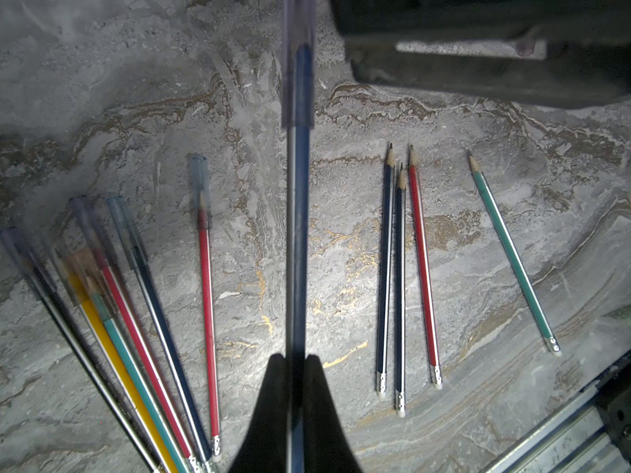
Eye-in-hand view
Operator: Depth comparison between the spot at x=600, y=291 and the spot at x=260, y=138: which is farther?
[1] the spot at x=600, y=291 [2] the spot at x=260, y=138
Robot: [1]
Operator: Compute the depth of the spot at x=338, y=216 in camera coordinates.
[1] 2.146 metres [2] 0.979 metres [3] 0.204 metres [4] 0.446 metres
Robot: [3]
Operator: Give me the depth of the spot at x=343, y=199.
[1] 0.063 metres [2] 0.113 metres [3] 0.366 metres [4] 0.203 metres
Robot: [4]
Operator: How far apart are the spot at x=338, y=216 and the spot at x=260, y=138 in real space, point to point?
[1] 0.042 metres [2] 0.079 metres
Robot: [2]
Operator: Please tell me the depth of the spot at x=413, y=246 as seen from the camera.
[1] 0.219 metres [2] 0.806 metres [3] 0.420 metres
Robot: [1]
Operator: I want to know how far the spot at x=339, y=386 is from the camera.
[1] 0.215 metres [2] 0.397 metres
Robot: [1]
